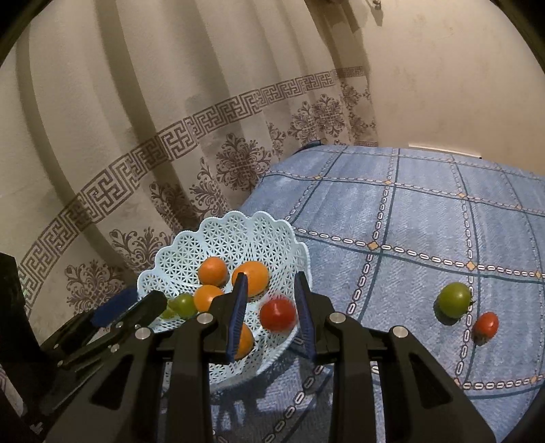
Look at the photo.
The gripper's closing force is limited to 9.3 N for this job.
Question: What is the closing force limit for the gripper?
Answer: The gripper's closing force limit is 9.3 N.

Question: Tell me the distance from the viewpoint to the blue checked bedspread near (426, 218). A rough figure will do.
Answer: ~9in

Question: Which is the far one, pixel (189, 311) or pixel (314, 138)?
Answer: pixel (314, 138)

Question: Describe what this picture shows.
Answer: A black gripper reaches toward a white scalloped bowl of round orange, red and green items on a blue checked cloth, with two more small items lying on the cloth and a patterned curtain behind.

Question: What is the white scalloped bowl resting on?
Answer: A blue checked cloth

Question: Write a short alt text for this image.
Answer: A black robot gripper in front of a white bowl of colourful produce-like items.

